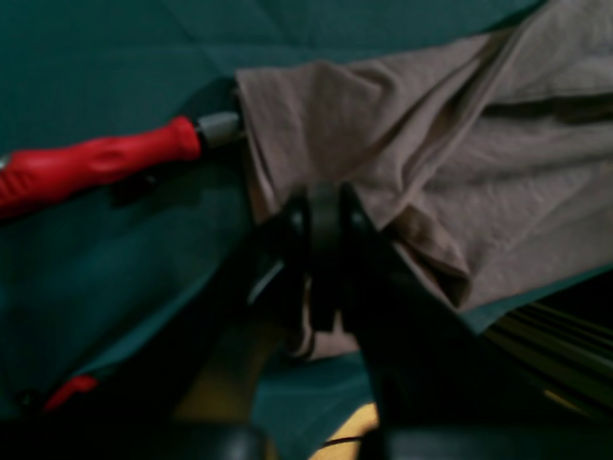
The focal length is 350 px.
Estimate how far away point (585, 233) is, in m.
0.247
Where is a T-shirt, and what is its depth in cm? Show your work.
Position in the image: (481, 165)
Endpoints: (468, 37), (525, 290)
Apparent span = sqrt((525 - 468)^2 + (290 - 37)^2) = 259 px
True span: about 16.0 cm
Depth = focal length * true span / apparent span = 350 * 16.0 / 259 = 21.6 cm
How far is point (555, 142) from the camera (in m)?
0.217
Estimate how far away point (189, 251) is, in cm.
15.1
